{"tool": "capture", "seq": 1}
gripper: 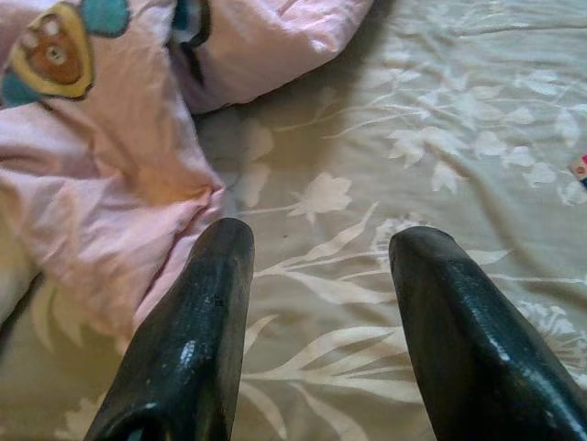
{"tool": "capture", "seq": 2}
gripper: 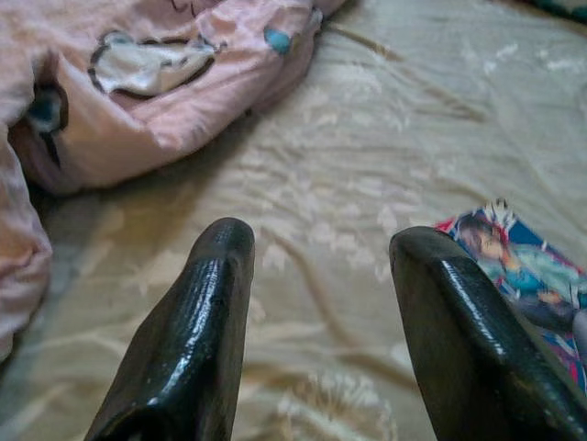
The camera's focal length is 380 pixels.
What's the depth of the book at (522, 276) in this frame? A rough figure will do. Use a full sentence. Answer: From the lens, the book at (522, 276) is about 325 mm away.
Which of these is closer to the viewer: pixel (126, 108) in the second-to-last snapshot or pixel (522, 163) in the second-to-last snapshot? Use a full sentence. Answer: In the depth comparison of pixel (126, 108) in the second-to-last snapshot and pixel (522, 163) in the second-to-last snapshot, the closer one is pixel (126, 108) in the second-to-last snapshot.
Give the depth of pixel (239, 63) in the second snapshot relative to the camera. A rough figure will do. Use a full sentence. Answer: From where the picture was taken, pixel (239, 63) in the second snapshot is about 440 mm away.
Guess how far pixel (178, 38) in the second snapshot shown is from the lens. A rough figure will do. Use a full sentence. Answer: In camera coordinates, pixel (178, 38) in the second snapshot shown has a depth of 522 mm.
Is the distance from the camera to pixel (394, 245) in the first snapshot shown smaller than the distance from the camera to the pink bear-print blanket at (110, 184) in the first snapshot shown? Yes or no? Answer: yes
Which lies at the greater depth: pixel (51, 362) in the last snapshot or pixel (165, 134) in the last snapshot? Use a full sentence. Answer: Of pixel (51, 362) in the last snapshot and pixel (165, 134) in the last snapshot, the more distant from the viewpoint is pixel (165, 134) in the last snapshot.
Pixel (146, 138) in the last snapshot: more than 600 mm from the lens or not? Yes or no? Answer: no
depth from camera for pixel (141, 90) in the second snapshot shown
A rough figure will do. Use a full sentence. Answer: Looking through the camera, pixel (141, 90) in the second snapshot shown is about 413 mm away.
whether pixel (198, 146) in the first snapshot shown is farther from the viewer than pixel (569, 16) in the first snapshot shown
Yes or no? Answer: no
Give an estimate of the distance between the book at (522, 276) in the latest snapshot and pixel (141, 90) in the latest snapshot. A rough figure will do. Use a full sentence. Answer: In the real scene, the book at (522, 276) in the latest snapshot and pixel (141, 90) in the latest snapshot are separated by 432 mm, point to point.
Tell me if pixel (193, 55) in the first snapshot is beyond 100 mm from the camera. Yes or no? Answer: yes
